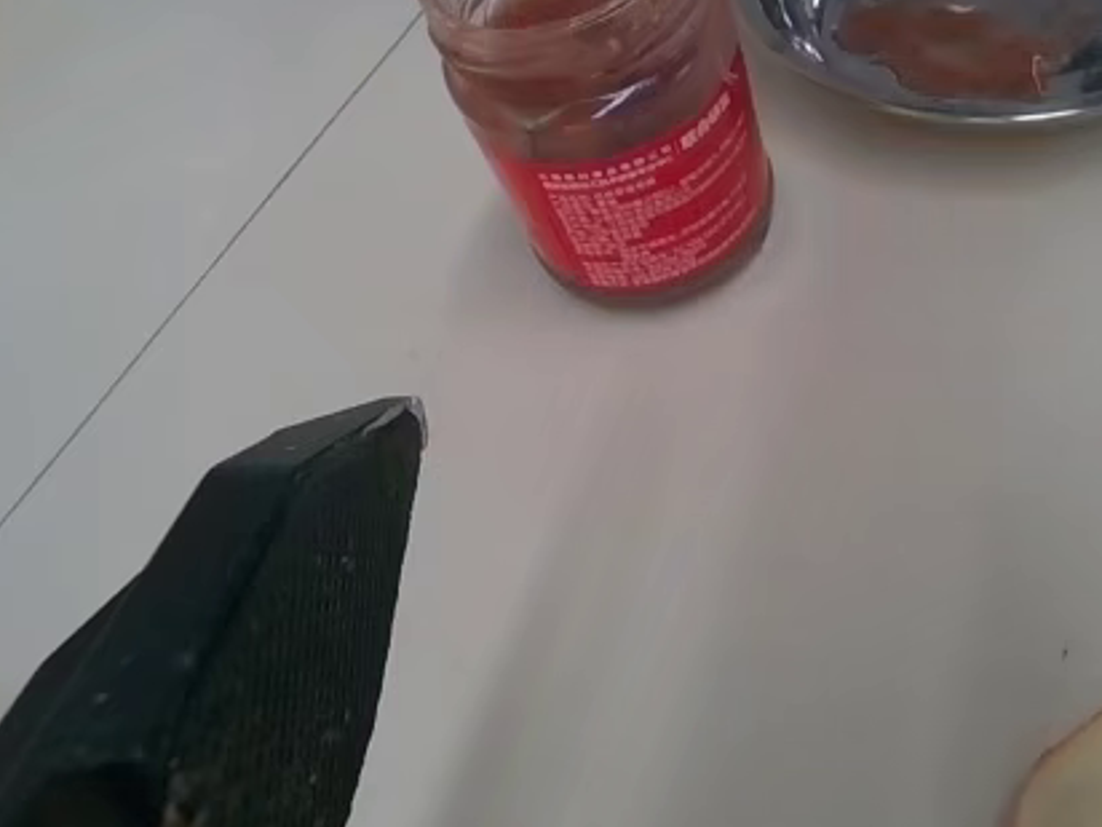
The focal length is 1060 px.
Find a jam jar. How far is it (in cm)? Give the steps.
Location: (611, 116)
Opposite edges: (469, 126), (735, 37)
Size in pixels = sqrt((735 - 469)^2 + (126 - 37)^2) = 280 px
Real size ≈ 5.4 cm
Distance = focal length * real size / size in pixels = 1060 * 5.4 / 280 = 20.4 cm
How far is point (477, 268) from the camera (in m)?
0.260
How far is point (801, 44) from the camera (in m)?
0.273
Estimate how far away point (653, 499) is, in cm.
21.1
